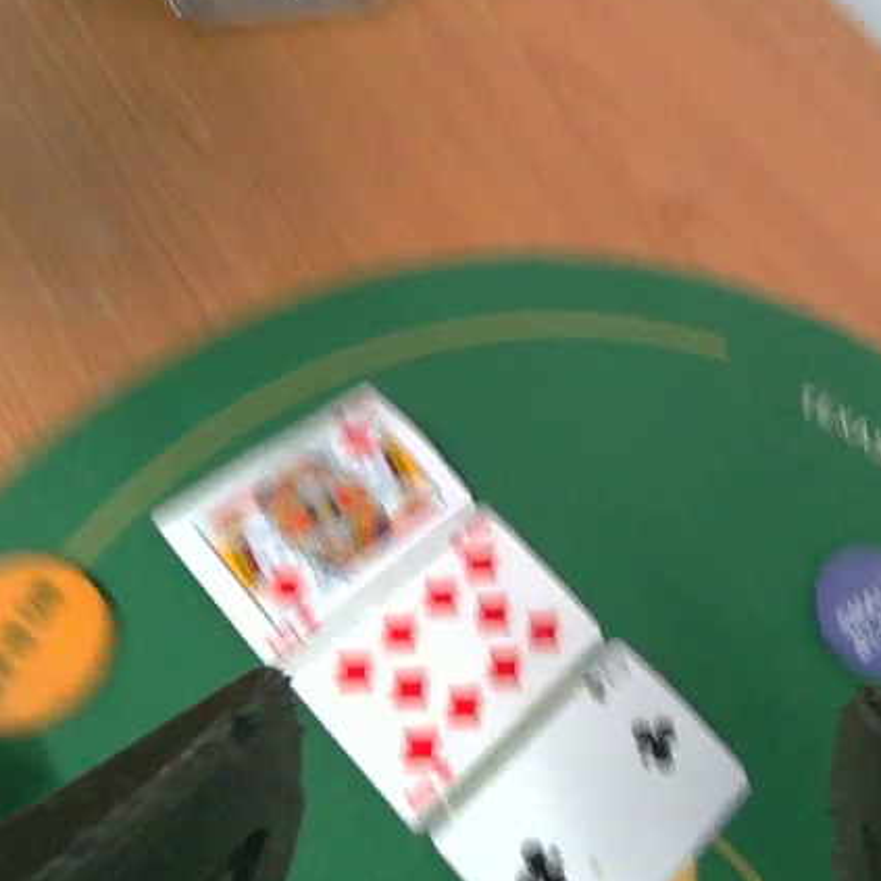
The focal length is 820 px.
### The gripper should point straight at the thin card at (580, 832). How far must it move in each in-plane direction (cm)?
right by 0.2 / down by 14.7

### gripper pushed 20 centimetres where it points... still short of the thin card at (580, 832)?
nope

